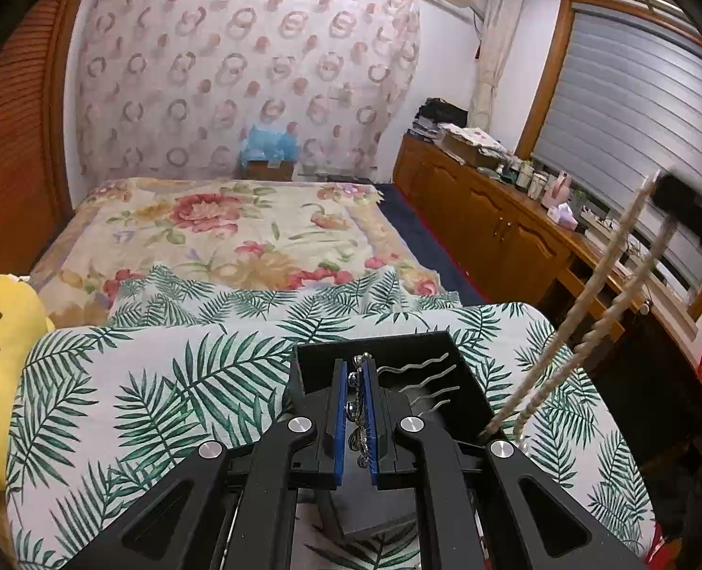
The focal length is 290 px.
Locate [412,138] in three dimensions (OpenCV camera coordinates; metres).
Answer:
(0.451, -1.082, 1.913)

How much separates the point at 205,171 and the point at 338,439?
2.01 m

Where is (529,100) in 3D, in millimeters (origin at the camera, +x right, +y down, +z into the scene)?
(1167, -1235, 1351)

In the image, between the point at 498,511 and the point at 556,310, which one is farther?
the point at 556,310

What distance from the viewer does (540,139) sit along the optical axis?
1414 millimetres

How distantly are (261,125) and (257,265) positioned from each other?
135.6cm

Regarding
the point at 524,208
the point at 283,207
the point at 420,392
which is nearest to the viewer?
the point at 420,392

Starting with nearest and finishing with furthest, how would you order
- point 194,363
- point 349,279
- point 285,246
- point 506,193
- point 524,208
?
1. point 194,363
2. point 349,279
3. point 285,246
4. point 524,208
5. point 506,193

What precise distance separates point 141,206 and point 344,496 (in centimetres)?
111.7

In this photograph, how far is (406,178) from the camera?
2.03 m

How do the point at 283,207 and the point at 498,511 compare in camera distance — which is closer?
the point at 498,511

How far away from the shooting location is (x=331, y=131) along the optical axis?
70.51 inches

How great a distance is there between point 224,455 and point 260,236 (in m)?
0.87

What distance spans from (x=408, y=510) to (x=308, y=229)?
2.986 feet

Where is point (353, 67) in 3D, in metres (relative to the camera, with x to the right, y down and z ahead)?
(0.011, -1.435, 1.516)

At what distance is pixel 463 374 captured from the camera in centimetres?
20.5

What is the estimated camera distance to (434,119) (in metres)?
1.74

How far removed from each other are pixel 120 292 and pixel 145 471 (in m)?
0.59

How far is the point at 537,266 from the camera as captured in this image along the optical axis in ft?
3.75

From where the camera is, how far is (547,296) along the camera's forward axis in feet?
3.71

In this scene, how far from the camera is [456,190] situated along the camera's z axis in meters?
1.59

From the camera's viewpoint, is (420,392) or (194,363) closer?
(194,363)

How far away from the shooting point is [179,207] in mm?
905
